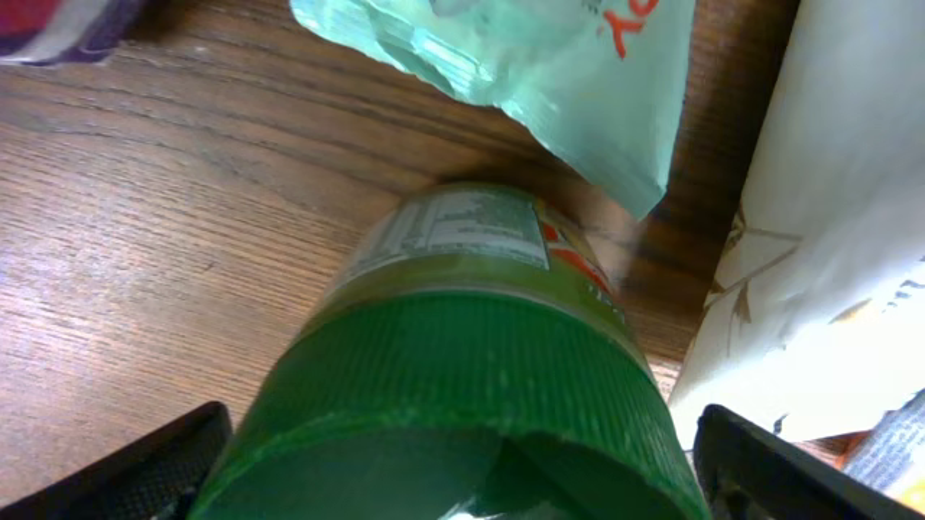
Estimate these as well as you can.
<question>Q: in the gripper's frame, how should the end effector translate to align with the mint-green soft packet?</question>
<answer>Right by 0.7in; up by 2.7in</answer>
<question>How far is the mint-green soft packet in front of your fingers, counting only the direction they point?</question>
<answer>About 0.4in</answer>
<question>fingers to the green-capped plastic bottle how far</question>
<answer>About 1.9in</answer>
